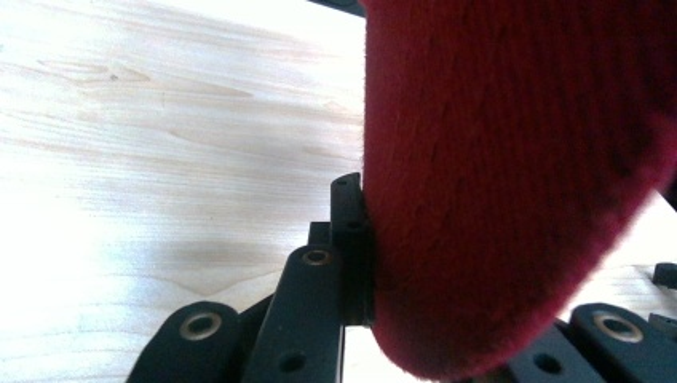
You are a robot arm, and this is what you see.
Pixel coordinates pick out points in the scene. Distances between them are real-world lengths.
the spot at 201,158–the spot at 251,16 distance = 7.7 inches.
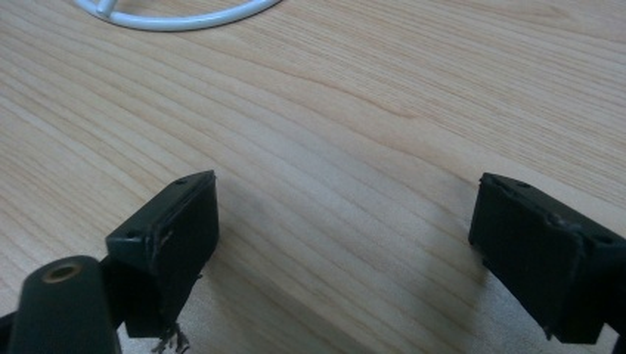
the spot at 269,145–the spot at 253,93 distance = 1.1 inches.
